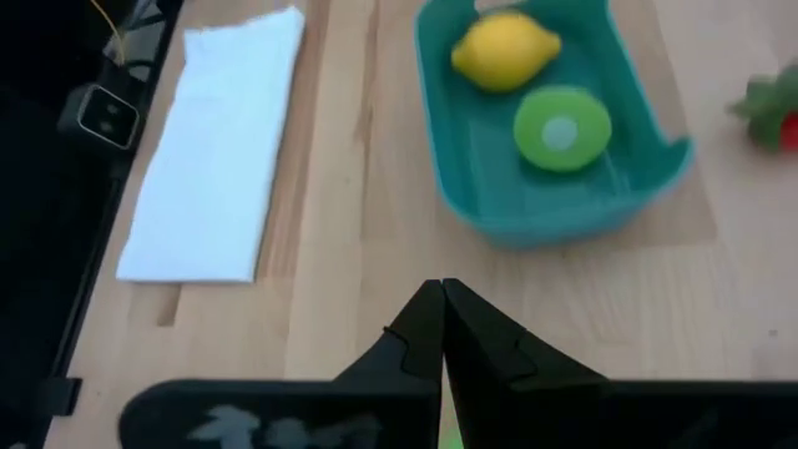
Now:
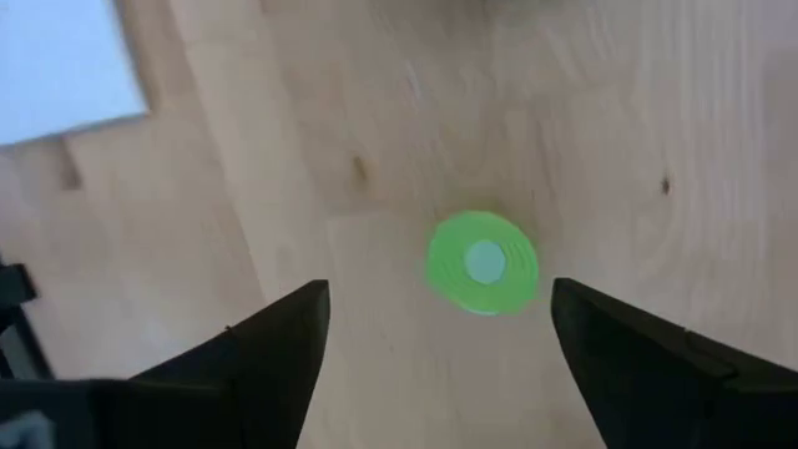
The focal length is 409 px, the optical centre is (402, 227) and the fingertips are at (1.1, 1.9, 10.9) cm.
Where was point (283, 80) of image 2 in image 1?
[361, 286]
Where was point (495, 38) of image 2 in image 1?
[526, 293]
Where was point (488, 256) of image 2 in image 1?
out of view
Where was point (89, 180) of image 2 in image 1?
[178, 322]
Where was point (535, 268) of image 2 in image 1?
out of view
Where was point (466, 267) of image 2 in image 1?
out of view
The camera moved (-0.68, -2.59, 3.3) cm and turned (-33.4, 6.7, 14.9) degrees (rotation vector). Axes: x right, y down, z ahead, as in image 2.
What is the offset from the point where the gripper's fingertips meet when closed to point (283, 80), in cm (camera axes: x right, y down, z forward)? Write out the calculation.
Match in image 1: (361, 286)
Lens distortion: small
Without the rotation = (361, 286) rotated by (33.4, -6.7, -14.9) degrees = (290, 53)
Parallax in y = 53 - 80 = -27 px
Pixels from centre = 53 - 227 = -174 px
Depth = (focal length * move down - pixels from centre * move ahead) / parallax = (409 * (-2.59) - (-174) * 3.3) / (-27) = (-1059.31 - (-574.2)) / (-27) = -485.11 / (-27) = 18.0 cm
Right of the camera = (x - centre x) * depth / focal length = (283 - 402) * 18.0 / 409 = -5.2 cm
Down from the camera = (y - centre y) * depth / focal length = (80 - 227) * 18.0 / 409 = -6.5 cm
Offset = (right, down, depth) - fingertips = (-5.2, -6.5, 18.0) - (1.1, 1.9, 10.9) = (-6.3, -8.4, 7.1) cm
Would the fingertips close on that exact spot? no
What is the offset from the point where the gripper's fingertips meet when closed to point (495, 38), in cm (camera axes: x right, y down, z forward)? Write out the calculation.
Match in image 1: (526, 293)
Lens distortion: small
Without the rotation = (526, 293) rotated by (33.4, -6.7, -14.9) degrees = (465, 15)
Parallax in x = 465 - 495 = -30 px
Pixels from centre = 465 - 402 = 63 px
Depth = (focal length * move right - pixels from centre * move ahead) / parallax = (409 * (-0.68) - 63 * 3.3) / (-30) = (-278.12 - 207.9) / (-30) = -486.02 / (-30) = 16.2 cm
Right of the camera = (x - centre x) * depth / focal length = (495 - 402) * 16.2 / 409 = 3.7 cm
Down from the camera = (y - centre y) * depth / focal length = (38 - 227) * 16.2 / 409 = -7.5 cm
Offset = (right, down, depth) - fingertips = (3.7, -7.5, 16.2) - (1.1, 1.9, 10.9) = (2.6, -9.4, 5.3) cm
Would the fingertips close on that exact spot? no
